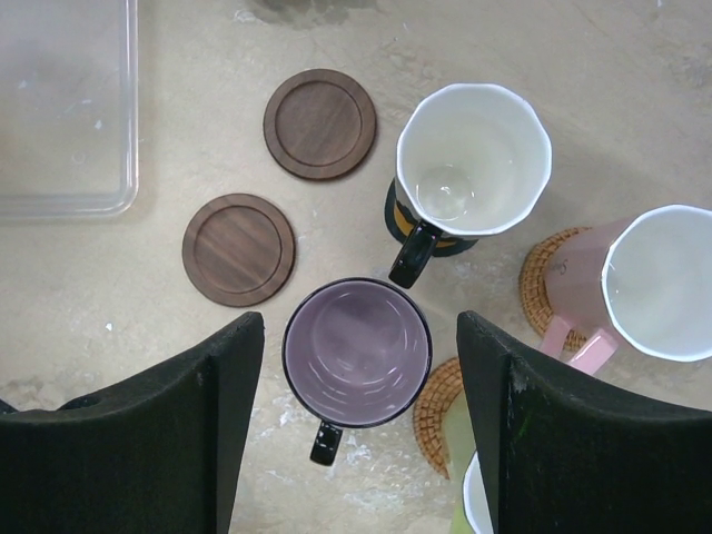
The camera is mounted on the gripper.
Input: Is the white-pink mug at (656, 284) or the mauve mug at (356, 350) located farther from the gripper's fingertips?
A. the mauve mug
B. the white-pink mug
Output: B
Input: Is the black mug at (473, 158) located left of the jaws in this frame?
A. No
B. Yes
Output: A
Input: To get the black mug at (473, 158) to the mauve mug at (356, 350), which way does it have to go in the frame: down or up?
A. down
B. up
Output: A
